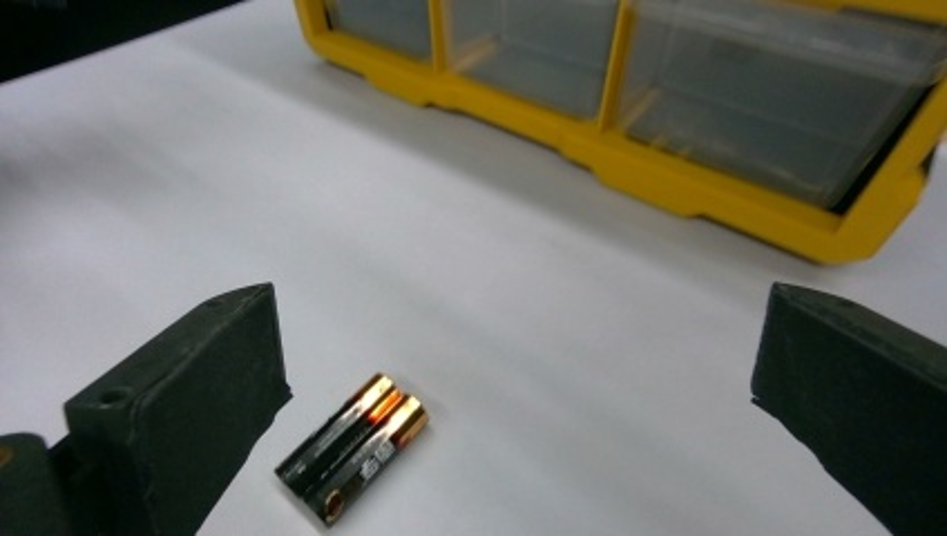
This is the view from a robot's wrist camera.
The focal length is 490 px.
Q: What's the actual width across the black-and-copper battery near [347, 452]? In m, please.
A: 0.024 meters
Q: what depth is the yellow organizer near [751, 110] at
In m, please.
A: 0.214 meters
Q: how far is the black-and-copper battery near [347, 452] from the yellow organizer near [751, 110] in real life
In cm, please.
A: 21.9 centimeters
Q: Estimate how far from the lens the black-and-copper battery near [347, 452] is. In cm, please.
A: 16.6 centimeters
